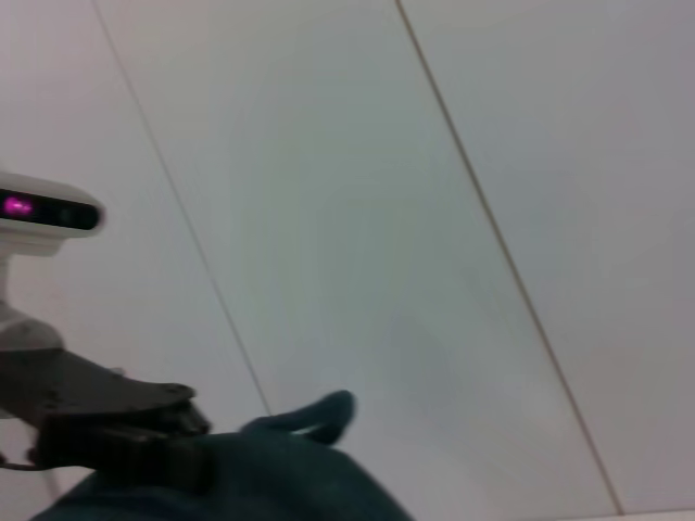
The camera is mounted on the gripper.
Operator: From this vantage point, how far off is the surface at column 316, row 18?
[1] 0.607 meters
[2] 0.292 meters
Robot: 1
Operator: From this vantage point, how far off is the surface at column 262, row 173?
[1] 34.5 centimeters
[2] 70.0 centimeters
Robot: 2
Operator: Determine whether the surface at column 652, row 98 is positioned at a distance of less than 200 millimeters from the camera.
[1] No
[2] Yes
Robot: 1
